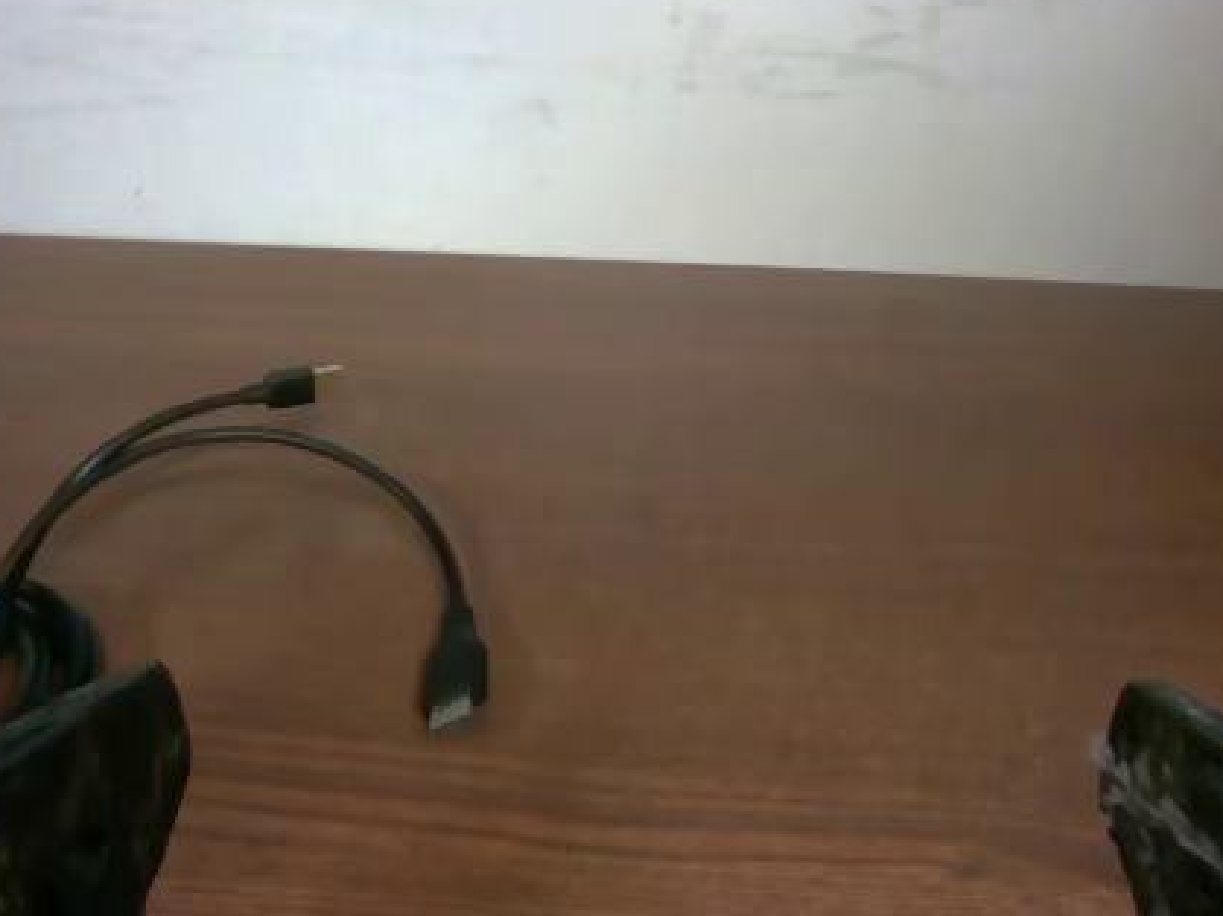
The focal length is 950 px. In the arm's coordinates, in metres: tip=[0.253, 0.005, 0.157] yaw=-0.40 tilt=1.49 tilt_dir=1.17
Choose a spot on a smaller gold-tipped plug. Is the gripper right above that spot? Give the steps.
Smaller gold-tipped plug: pixel (302, 386)
Going straight down, the gripper lands: below the picture
Error right in the picture ≈ -0.165 m
Error up in the picture ≈ 0.329 m
Picture right, in the arm's axes = (cos(yaw), sin(yaw)) = (cos(-0.40), sin(-0.40)) = (0.921, -0.389)
Picture up, in the arm's axes = (-sin(yaw), cos(yaw)) = (0.389, 0.921)
Move = error right · picture right + error up · picture up = -0.165 · (0.921, -0.389) + 0.329 · (0.389, 0.921) = (-0.024, 0.367) m
New position = tip + move = (0.253, 0.005) + (-0.024, 0.367) = (0.229, 0.372) m
Length of the move = √((-0.024)² + 0.367²) = 0.368 m
Lined up (within 0.02 m)? 0.368 ≥ 0.02, so no
